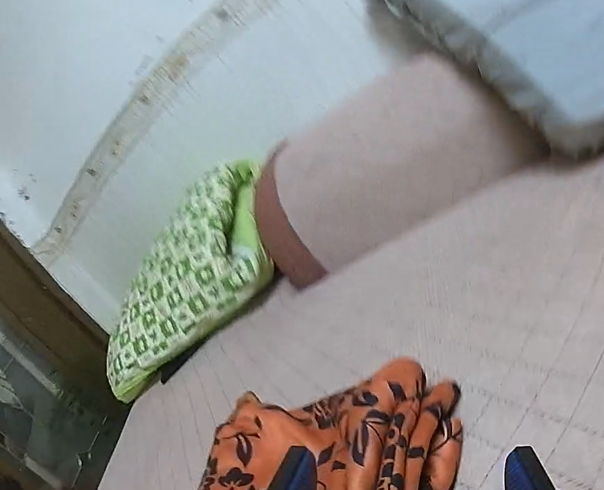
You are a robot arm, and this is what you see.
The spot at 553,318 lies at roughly 28 cm from the camera.
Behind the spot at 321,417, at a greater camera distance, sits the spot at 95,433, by 84 cm.
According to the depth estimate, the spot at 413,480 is 20 cm from the camera.
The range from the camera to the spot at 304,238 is 73 cm.
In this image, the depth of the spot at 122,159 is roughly 113 cm.
